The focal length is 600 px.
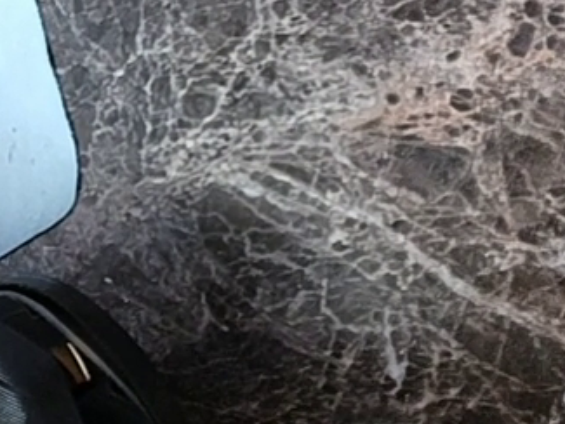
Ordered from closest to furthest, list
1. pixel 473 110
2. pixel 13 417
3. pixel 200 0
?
pixel 13 417 < pixel 473 110 < pixel 200 0

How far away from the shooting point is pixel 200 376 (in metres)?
0.115

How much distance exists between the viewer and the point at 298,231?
0.107 meters

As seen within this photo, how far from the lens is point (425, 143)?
0.097m

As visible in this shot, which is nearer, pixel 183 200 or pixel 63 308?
pixel 63 308

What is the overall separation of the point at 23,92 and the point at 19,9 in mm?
24

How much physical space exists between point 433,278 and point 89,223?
76 millimetres

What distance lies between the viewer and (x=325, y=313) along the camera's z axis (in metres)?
0.104

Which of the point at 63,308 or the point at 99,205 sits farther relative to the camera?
the point at 99,205

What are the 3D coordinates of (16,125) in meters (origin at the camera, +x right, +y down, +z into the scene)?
(-0.068, -0.022, 0.141)

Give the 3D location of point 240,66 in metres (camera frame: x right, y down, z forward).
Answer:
(-0.008, -0.028, 0.112)

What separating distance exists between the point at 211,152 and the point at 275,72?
0.020m

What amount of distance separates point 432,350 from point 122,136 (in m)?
0.077

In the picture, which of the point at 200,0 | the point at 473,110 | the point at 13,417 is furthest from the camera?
the point at 200,0

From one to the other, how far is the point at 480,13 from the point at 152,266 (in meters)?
0.080

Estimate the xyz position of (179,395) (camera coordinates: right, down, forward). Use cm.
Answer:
(-2.0, 3.8, 11.8)

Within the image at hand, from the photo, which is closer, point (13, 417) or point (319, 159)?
point (13, 417)

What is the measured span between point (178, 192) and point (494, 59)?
0.066 metres

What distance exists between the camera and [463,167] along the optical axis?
0.094m

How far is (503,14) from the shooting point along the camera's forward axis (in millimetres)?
90

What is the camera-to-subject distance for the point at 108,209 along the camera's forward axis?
4.99 inches

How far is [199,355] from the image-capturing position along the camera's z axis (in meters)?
0.116

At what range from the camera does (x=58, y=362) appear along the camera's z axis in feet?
0.268
